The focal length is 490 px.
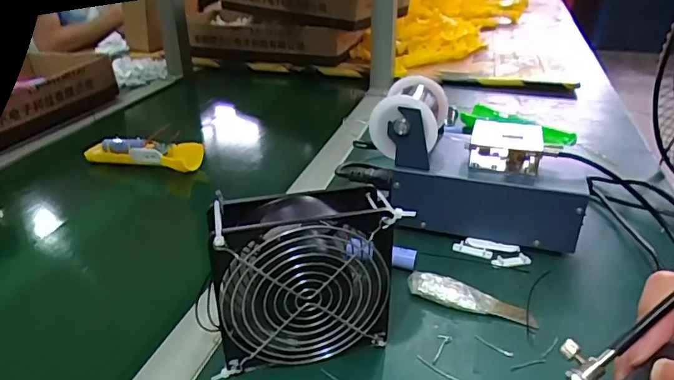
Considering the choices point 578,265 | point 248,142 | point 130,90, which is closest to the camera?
point 578,265

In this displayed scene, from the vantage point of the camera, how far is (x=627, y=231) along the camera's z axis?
50.3cm

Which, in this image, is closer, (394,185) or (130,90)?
(394,185)

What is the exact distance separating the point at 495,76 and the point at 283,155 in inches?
20.85

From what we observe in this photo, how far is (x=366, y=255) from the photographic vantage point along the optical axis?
12.94 inches

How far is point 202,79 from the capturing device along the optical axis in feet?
3.869

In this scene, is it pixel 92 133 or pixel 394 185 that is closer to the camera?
pixel 394 185

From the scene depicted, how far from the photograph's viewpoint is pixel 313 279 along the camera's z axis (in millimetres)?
329

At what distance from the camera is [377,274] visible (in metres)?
0.341

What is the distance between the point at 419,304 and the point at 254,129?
86.7 cm

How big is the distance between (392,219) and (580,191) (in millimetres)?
212

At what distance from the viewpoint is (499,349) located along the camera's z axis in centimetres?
37.3

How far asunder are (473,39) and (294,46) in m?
0.433

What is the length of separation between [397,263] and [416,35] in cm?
86.3

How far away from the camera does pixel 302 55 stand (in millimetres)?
1038

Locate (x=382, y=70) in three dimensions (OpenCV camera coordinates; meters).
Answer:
(0.085, -0.225, 0.926)

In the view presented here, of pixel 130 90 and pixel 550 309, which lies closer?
pixel 550 309

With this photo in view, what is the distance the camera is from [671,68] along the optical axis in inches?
22.41

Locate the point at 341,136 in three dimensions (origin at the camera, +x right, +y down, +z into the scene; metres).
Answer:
(0.006, -0.080, 0.738)

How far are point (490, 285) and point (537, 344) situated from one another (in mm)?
69

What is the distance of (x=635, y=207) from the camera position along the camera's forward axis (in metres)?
0.537

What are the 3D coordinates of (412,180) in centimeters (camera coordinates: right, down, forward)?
(7.4, -0.9, 48.3)

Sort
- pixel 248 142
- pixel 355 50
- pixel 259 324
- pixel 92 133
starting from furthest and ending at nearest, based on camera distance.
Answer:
pixel 248 142 > pixel 355 50 > pixel 92 133 > pixel 259 324
